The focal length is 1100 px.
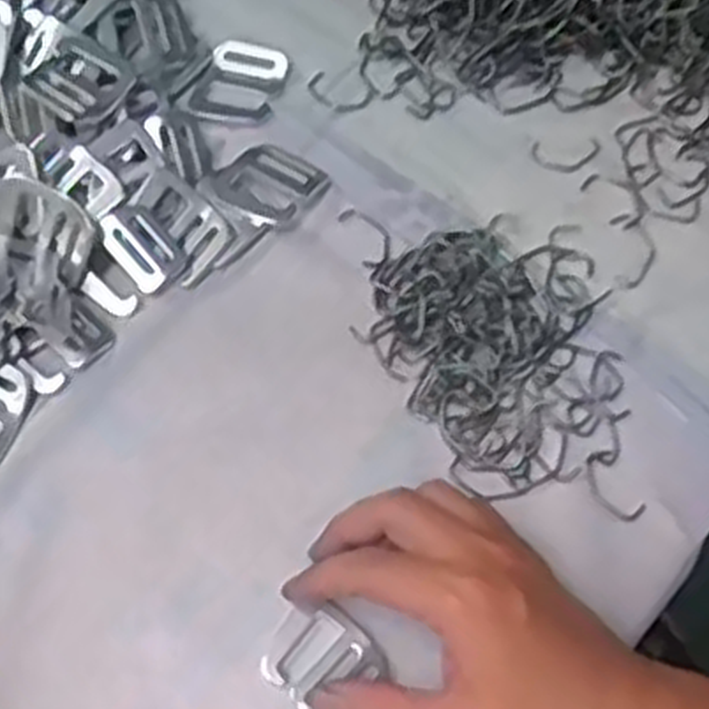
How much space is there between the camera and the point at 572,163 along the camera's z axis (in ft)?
1.730

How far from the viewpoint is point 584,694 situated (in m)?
0.367

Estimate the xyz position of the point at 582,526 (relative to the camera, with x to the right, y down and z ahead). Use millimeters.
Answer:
(91, 70, 446)

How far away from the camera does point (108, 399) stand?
462 mm

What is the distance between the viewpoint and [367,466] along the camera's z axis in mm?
456

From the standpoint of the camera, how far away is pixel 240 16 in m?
0.558

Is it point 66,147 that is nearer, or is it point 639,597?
point 639,597

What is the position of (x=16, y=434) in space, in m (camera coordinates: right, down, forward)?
(-0.142, 0.034, 0.450)

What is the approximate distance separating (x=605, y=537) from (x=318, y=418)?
0.415 ft

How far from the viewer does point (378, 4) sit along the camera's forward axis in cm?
55.9

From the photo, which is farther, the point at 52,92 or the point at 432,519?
the point at 52,92

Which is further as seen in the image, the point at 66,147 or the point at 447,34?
the point at 447,34

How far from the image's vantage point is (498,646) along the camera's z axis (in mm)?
368

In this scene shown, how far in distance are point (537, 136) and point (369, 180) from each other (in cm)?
8.4

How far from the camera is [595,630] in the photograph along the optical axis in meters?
0.387

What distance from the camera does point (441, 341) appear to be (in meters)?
0.473

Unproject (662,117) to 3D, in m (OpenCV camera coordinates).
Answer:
(0.142, -0.109, 0.537)

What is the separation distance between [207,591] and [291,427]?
0.259ft

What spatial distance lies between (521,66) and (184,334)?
21.3cm

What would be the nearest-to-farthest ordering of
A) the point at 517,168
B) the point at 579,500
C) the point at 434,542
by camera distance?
the point at 434,542
the point at 579,500
the point at 517,168

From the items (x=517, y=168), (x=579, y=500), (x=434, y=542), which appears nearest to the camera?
(x=434, y=542)

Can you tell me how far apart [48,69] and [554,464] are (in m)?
0.285

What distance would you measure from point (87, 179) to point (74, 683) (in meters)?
0.218
